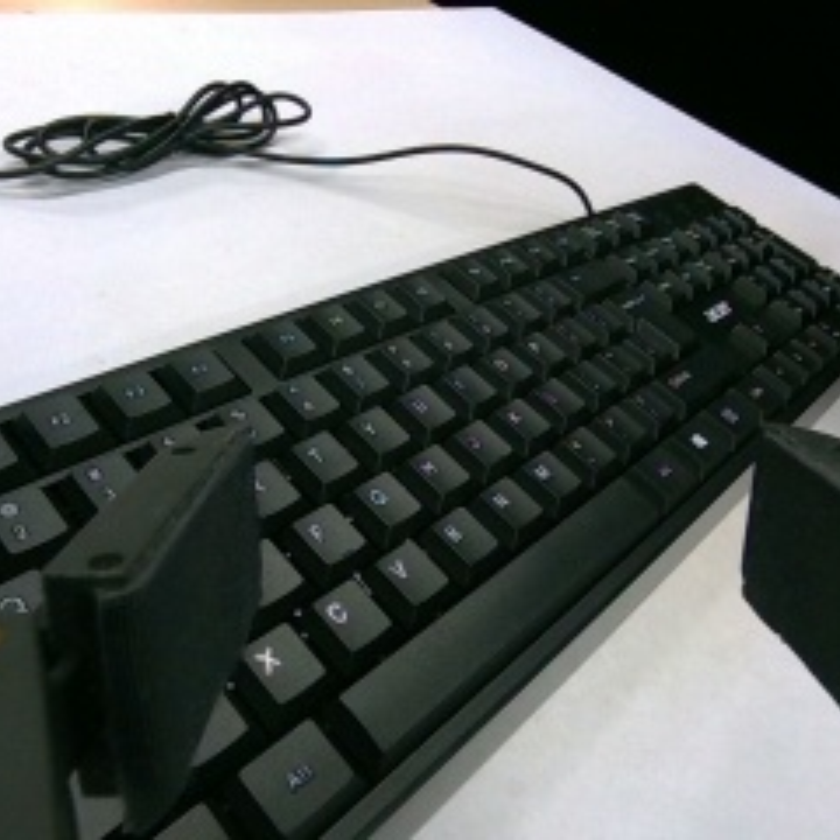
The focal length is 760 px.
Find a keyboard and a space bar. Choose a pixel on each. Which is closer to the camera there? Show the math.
Keyboard: pixel (502, 411), depth ≈ 22.7 cm
Space bar: pixel (432, 673), depth ≈ 16.3 cm
Compare the depths: 16.3 < 22.7
Closer to the camera: space bar
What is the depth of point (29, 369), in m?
0.22
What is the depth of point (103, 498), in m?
0.17
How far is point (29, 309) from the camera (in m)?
0.23
